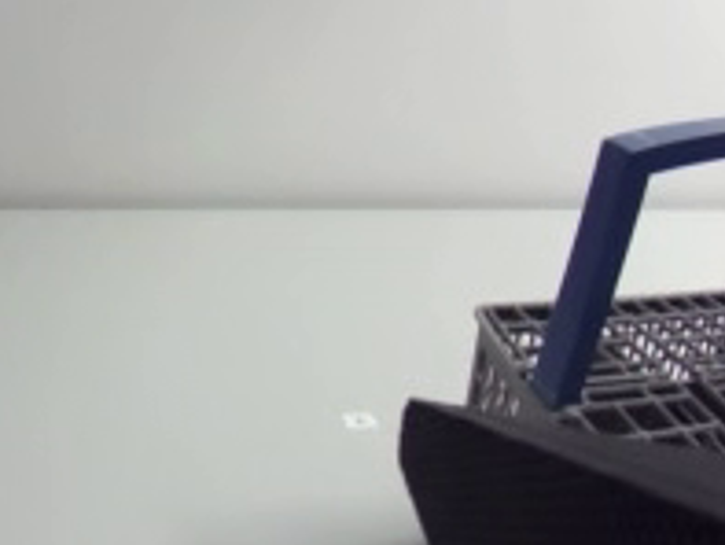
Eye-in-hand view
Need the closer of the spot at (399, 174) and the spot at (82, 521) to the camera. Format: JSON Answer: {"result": "spot at (82, 521)"}
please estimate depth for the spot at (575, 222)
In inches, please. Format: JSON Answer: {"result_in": 33.6}
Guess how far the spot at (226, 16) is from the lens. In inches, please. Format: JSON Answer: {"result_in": 29.0}
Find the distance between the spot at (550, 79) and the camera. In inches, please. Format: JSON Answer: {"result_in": 33.6}
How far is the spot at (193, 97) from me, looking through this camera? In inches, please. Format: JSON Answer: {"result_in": 29.8}
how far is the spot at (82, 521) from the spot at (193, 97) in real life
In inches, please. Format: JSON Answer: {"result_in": 19.2}
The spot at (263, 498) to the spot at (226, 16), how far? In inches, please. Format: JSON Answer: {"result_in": 19.3}
